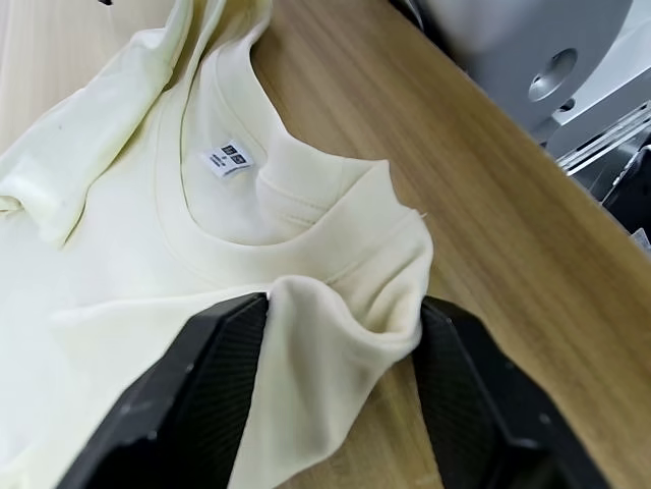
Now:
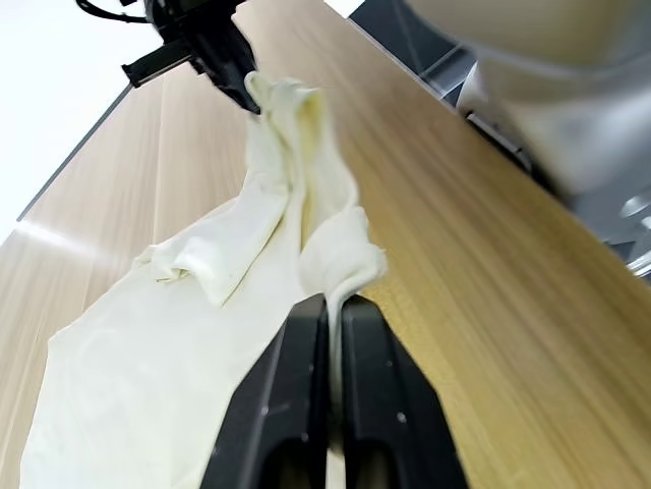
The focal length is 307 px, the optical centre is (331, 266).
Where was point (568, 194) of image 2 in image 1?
[465, 52]
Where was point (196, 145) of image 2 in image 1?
[42, 41]
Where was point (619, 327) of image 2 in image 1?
[506, 210]
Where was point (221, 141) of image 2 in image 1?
[69, 30]
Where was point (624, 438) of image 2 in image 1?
[502, 344]
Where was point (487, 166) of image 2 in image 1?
[373, 24]
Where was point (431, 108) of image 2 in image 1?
out of view
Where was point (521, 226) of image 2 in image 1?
[405, 98]
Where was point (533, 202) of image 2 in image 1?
[421, 65]
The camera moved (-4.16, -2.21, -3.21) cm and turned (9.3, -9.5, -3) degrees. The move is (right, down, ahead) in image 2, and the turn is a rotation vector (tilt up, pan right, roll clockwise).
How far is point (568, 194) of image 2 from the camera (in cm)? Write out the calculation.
Same point in image 1: (465, 52)
Lens distortion: small
Corrected for the turn = (465, 52) rotated by (-9.3, 9.5, 3) degrees = (524, 112)
Disparity in y = 112 - 194 = -82 px
Pixels from centre = 112 - 266 = -154 px
Depth = (focal length * move down - pixels from centre * move ahead) / disparity = (307 * (-2.21) - (-154) * (-3.21)) / (-82) = (-678.47 - 494.34) / (-82) = -1172.81 / (-82) = 14.3 cm
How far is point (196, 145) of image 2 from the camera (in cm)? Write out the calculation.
Same point in image 1: (42, 41)
Lens distortion: too large to triangulate
Depth by eye ≈ 38.4 cm
